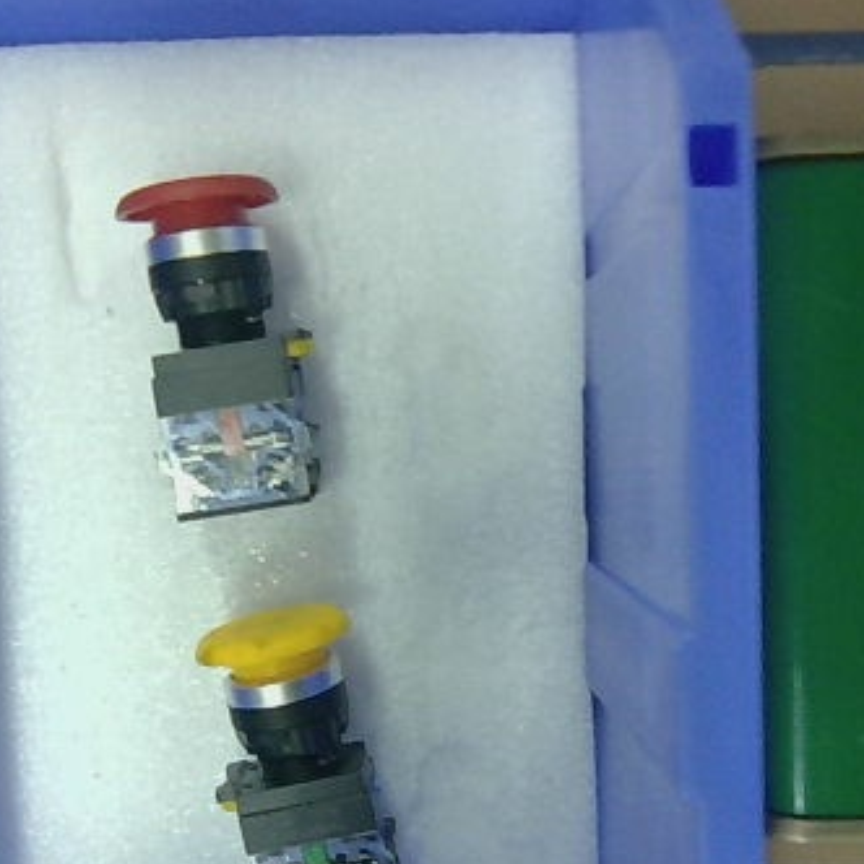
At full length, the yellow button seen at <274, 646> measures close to 0.038 m.
